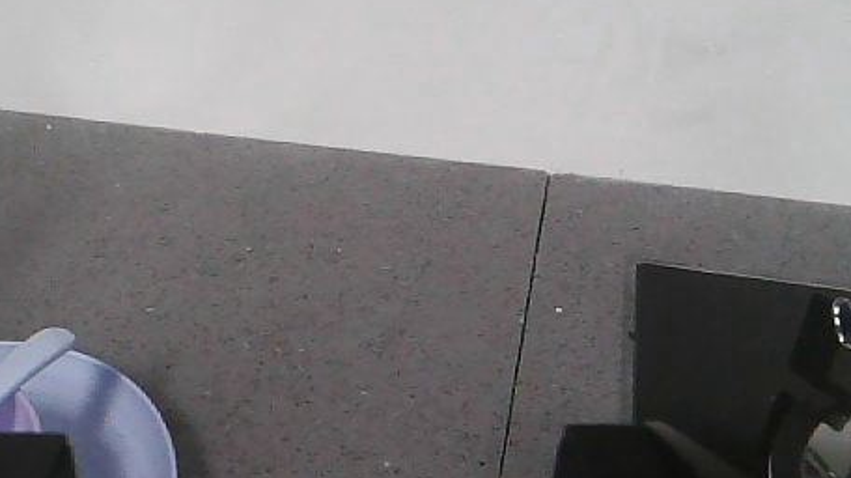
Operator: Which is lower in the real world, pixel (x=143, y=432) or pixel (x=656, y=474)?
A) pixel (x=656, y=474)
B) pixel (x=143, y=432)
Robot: B) pixel (x=143, y=432)
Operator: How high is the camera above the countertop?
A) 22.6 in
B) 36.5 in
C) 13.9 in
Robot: C) 13.9 in
